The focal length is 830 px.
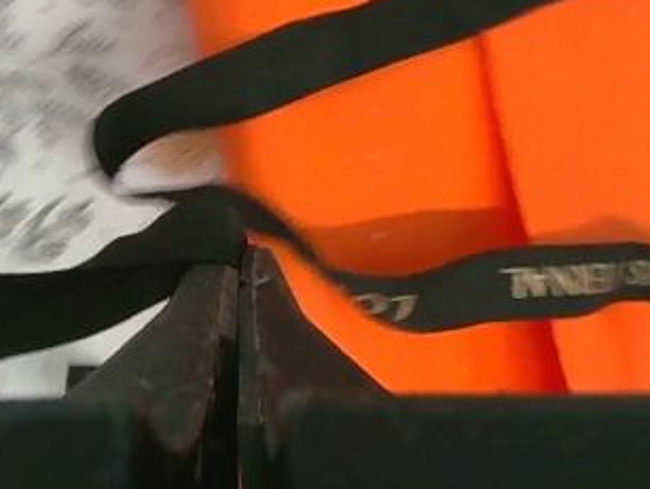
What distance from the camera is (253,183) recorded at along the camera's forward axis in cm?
27.4

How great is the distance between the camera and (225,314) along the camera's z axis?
0.356 ft

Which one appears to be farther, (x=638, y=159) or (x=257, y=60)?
(x=638, y=159)

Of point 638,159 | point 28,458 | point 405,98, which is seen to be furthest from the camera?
point 638,159

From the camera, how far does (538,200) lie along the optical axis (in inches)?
12.18

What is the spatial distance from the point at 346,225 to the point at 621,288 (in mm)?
108

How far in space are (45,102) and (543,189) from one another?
184 millimetres

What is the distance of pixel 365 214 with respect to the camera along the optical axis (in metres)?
0.284

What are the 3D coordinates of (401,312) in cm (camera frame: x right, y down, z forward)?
(2.3, 2.1, 26.9)

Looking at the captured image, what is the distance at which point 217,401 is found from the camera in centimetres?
8.4

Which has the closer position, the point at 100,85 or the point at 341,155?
the point at 341,155

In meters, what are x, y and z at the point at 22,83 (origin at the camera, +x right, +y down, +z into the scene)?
(-0.110, -0.058, 0.289)

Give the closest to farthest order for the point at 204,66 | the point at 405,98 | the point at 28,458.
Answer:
the point at 28,458 → the point at 204,66 → the point at 405,98

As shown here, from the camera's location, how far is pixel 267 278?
0.124 metres

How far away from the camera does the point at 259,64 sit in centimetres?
27.0

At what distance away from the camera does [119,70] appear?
0.304 m

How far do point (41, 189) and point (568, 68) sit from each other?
202 mm

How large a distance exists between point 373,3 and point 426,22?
0.021m

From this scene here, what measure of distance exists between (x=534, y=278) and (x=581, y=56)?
9.2cm

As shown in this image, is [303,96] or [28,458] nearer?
[28,458]

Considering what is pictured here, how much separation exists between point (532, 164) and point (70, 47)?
17.5cm

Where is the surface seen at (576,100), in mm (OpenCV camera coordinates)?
(95, -55, 322)

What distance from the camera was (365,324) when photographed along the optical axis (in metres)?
0.282
